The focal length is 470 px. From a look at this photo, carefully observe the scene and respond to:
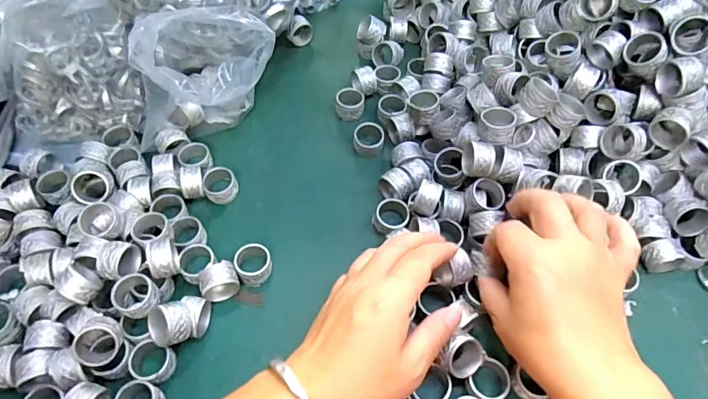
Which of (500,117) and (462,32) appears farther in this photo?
(462,32)

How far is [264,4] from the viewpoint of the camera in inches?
16.51

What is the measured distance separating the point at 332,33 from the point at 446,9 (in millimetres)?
127

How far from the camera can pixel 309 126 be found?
444 millimetres

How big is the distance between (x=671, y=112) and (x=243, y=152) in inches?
13.65

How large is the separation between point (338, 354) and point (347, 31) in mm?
388

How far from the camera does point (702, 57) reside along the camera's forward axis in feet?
1.11

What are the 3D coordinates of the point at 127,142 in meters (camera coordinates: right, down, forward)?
(-0.199, -0.050, 0.412)

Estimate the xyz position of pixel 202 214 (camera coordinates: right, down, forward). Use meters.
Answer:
(-0.127, 0.013, 0.393)

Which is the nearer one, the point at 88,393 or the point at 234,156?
the point at 88,393

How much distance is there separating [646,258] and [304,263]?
26.3 centimetres

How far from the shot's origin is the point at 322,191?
0.41m

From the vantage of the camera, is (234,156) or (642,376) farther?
(234,156)

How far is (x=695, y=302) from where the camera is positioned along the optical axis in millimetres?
352

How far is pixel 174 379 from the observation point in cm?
32.2

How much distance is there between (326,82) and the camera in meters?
0.48

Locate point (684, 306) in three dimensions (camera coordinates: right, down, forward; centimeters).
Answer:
(24.8, 8.1, 35.1)

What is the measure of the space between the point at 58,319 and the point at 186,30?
0.822ft

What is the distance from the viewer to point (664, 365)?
33.2 centimetres

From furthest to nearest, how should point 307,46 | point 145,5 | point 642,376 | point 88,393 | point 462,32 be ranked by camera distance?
point 307,46 > point 462,32 > point 145,5 > point 88,393 > point 642,376

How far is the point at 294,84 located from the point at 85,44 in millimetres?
182

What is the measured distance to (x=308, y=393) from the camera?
0.24 meters

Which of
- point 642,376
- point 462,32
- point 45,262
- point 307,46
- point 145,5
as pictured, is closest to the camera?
point 642,376
